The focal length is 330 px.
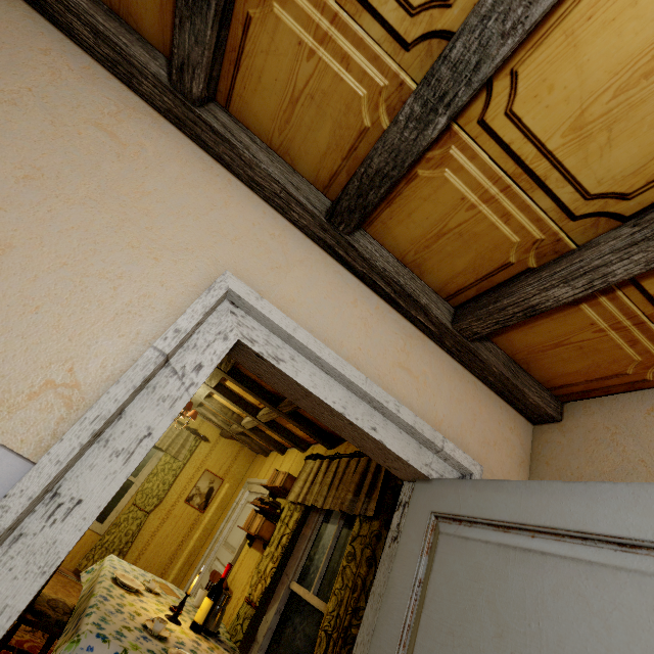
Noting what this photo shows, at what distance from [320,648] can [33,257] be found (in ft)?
8.40

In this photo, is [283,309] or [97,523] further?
[97,523]

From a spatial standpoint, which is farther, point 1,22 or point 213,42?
point 1,22

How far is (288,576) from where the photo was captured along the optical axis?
10.1 ft

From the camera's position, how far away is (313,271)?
1620 millimetres

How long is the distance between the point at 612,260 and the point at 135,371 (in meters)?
1.67

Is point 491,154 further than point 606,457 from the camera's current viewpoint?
No

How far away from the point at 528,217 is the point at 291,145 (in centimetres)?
105

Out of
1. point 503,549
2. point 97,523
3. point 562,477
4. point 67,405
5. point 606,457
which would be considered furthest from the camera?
point 97,523

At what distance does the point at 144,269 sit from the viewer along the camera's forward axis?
4.06 ft

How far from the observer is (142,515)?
5.53 meters

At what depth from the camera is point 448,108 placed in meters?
1.04

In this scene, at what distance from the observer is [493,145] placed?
3.79ft

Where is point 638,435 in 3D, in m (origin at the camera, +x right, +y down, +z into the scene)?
(1.44, 0.50, 1.51)

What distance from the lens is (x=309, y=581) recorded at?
9.46ft

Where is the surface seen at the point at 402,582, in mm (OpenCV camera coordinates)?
(292, 996, 1272)

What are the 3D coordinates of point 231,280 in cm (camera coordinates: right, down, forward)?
(-39, -19, 133)

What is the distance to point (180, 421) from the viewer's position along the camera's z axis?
20.6 feet

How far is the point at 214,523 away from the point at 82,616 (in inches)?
180

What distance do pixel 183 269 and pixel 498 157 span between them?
1256 millimetres

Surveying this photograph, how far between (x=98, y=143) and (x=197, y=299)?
79 centimetres

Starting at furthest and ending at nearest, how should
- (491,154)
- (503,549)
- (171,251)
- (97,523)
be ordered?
(97,523), (171,251), (491,154), (503,549)

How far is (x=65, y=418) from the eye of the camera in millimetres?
972
